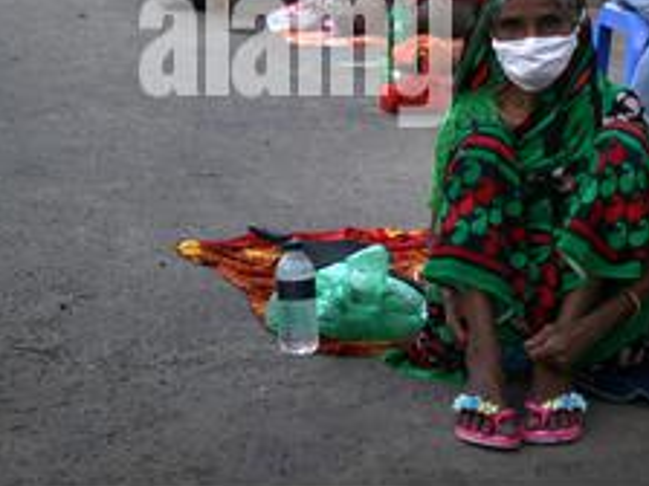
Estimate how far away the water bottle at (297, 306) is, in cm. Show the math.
Edges: (292, 243), (296, 356)
Actual size: about 27.8 cm
Apparent size = sqrt((296 - 292)^2 + (356 - 243)^2) = 113 px
Focal length: about 1640 px
Depth = focal length * actual size / apparent size = 1640 * 27.8 / 113 = 403.5 cm
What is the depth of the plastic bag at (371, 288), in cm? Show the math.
Edges: (316, 298), (425, 298)
Actual size: about 27.3 cm
Apparent size = 425 - 316 = 109 px
Depth = focal length * actual size / apparent size = 1640 * 27.3 / 109 = 410.8 cm
